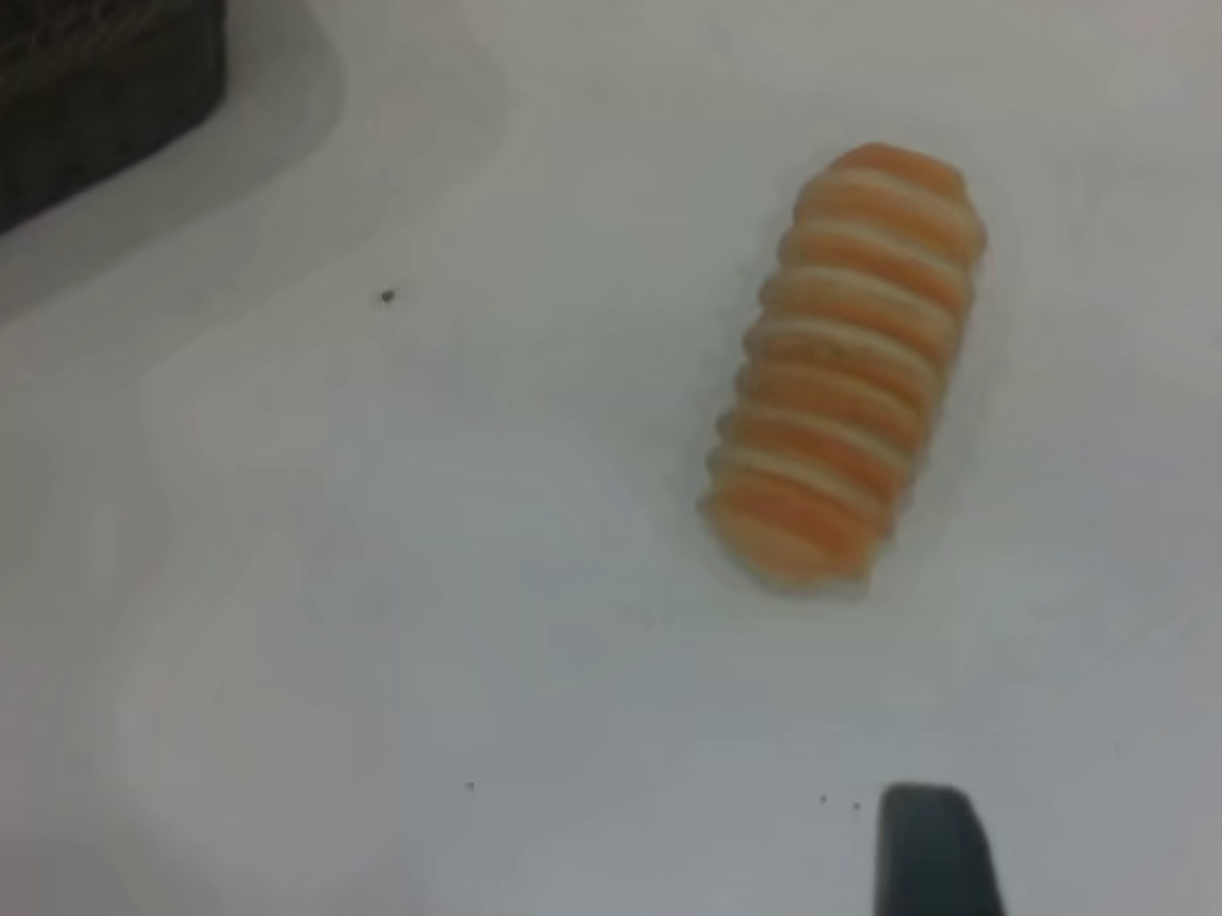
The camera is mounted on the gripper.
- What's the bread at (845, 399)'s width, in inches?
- 2.5in
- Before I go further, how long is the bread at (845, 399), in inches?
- 5.7in
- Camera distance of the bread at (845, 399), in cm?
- 41.2cm
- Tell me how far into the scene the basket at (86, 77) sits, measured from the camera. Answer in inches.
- 18.3in
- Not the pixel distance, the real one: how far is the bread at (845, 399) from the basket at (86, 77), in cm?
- 27.4cm
